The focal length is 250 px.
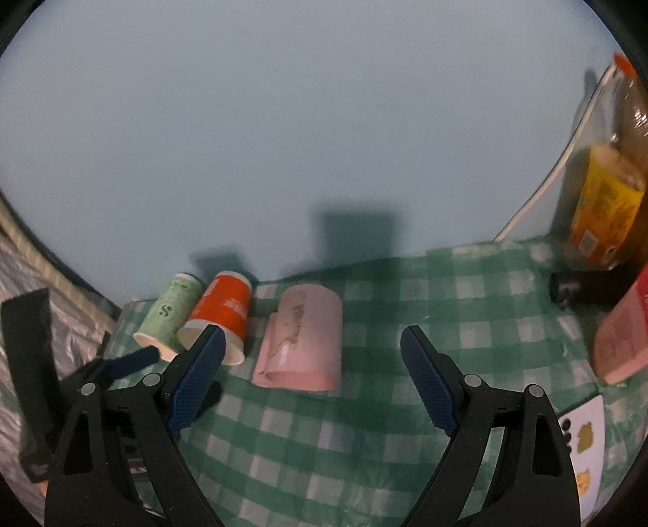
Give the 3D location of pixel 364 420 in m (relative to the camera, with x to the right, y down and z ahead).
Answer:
(0.049, 0.154, 0.208)

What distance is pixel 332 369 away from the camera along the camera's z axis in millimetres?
206

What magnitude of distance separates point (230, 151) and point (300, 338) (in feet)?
0.626

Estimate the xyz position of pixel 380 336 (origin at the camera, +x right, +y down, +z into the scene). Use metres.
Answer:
(0.072, 0.080, 0.262)

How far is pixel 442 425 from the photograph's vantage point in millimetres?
63

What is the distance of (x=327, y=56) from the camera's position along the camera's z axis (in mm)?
145

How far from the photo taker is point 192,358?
81 mm

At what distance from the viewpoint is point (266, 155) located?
223 mm

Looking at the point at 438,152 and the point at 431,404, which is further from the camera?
the point at 438,152

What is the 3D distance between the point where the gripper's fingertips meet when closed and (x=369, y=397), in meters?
0.145

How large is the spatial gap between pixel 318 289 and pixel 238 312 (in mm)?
115

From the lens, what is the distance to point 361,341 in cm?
26.7

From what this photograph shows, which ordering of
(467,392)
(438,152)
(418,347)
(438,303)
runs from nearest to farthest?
(467,392) < (418,347) < (438,152) < (438,303)

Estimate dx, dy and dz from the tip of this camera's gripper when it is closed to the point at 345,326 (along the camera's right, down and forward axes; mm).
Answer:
(35, 37, 156)

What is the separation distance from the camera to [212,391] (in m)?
0.286

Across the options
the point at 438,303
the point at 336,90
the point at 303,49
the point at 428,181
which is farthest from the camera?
the point at 438,303

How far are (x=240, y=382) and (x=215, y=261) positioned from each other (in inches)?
7.16

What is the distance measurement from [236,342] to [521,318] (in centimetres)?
32.7

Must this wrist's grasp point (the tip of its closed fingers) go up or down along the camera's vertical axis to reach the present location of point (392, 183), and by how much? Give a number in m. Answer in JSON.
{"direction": "up", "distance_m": 0.116}

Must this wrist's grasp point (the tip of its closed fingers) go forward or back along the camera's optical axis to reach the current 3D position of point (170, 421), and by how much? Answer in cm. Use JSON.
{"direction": "back", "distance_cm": 7.4}

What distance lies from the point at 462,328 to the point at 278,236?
0.242 metres

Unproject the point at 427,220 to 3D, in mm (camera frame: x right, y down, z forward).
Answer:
(129, -49, 263)

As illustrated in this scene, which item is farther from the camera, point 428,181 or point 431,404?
point 428,181

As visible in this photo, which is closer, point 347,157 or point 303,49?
point 303,49

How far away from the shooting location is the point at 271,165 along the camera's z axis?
0.759 ft

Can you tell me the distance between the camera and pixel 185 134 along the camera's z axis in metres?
0.204
